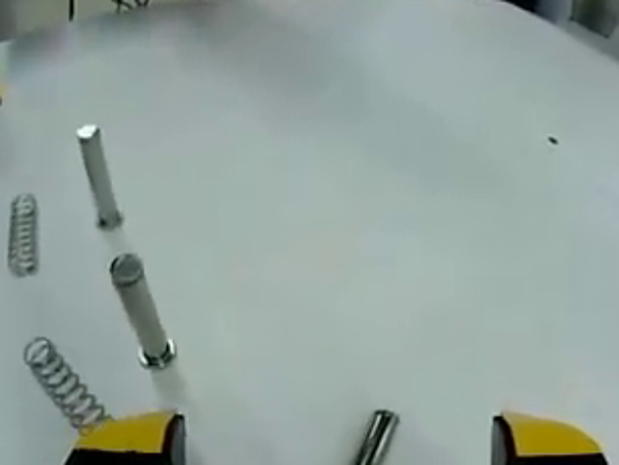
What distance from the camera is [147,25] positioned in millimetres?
476

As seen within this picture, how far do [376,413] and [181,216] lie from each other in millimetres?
147

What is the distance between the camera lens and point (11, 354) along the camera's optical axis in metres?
0.157

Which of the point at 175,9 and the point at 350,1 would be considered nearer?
the point at 175,9

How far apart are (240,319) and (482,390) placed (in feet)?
0.374

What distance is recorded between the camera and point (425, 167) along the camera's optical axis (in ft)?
0.964

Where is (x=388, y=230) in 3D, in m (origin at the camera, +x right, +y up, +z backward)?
(0.045, 0.001, -0.243)

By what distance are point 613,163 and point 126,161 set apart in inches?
17.29

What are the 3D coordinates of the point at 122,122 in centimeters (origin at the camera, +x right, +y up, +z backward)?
(-14.3, 8.4, -29.9)

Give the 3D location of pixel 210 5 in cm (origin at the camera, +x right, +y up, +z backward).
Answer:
(-14.7, 33.1, -55.3)

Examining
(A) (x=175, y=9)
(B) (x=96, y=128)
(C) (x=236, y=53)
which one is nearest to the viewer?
(B) (x=96, y=128)

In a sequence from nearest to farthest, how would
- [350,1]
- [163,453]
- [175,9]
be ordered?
[163,453] → [175,9] → [350,1]

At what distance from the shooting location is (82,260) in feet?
0.662

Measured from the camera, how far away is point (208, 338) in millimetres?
180

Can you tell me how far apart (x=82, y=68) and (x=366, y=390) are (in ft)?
1.317

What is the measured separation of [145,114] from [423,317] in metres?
0.252

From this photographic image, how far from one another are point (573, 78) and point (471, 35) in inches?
6.91

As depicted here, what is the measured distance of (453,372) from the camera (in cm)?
17.8

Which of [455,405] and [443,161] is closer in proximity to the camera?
[455,405]

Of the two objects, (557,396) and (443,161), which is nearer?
(557,396)

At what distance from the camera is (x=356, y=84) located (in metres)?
0.383

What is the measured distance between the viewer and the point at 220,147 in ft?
0.938

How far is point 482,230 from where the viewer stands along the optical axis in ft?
0.825
